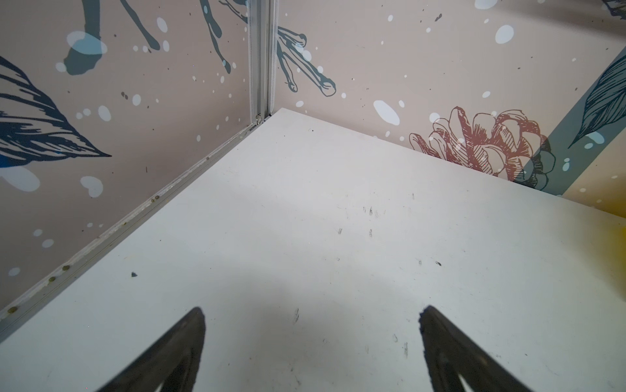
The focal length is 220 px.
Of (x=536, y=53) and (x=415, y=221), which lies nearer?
(x=415, y=221)

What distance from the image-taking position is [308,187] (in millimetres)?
320

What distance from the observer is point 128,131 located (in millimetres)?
263

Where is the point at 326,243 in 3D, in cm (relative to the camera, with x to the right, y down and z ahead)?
(1.8, 5.7, 25.6)

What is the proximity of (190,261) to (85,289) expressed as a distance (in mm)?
78

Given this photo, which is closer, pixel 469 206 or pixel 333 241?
pixel 333 241

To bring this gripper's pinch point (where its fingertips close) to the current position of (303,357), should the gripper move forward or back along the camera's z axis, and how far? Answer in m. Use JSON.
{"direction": "forward", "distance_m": 0.080}

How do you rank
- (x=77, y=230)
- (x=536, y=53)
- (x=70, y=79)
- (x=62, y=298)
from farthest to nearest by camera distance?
1. (x=536, y=53)
2. (x=77, y=230)
3. (x=70, y=79)
4. (x=62, y=298)

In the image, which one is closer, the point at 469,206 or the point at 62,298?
the point at 62,298

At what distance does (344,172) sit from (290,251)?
168 millimetres

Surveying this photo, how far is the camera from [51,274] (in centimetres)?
22.7

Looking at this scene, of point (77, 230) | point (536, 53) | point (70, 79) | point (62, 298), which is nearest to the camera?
point (62, 298)

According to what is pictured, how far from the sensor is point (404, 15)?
1.193 ft

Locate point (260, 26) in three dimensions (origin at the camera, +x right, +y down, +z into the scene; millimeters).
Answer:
(-95, -287, 410)

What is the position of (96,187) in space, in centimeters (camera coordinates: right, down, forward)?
(-24.2, -0.4, 24.7)

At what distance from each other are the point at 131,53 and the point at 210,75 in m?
0.124

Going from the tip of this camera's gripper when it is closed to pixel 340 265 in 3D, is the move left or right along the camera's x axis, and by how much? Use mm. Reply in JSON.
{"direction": "right", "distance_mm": 32}

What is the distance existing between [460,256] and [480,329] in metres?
0.081

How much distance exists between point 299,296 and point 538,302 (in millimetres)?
268

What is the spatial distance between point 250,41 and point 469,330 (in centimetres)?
52.0

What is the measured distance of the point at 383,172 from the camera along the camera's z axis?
38.0 cm

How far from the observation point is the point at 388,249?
0.864 ft

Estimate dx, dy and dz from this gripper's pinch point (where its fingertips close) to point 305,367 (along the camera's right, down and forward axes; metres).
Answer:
(-0.004, 0.076, 0.075)

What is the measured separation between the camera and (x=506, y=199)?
1.256 ft

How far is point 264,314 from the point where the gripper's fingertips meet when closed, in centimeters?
11.7

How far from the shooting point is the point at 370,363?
0.178 m

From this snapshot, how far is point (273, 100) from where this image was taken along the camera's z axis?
507mm
